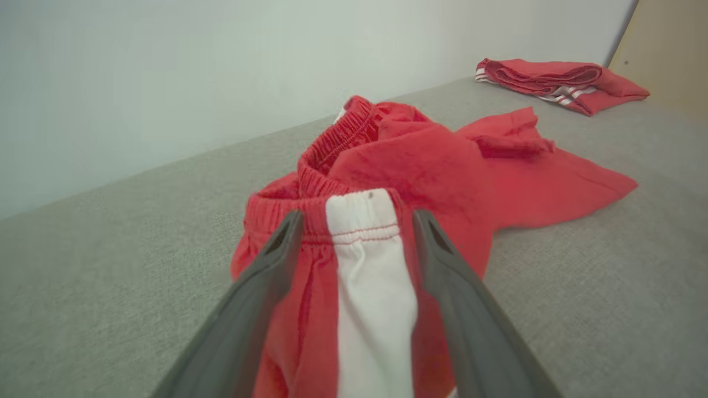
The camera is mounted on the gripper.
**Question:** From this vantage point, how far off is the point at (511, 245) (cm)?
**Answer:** 17.7 centimeters.

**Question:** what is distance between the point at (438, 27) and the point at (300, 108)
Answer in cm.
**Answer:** 33.3 centimeters.

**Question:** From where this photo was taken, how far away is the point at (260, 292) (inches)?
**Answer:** 2.9 inches.

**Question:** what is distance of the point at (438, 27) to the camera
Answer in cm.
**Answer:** 53.7 centimeters.

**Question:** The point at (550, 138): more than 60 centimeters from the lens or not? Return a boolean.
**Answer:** False

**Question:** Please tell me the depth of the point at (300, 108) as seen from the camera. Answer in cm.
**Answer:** 49.0 centimeters.

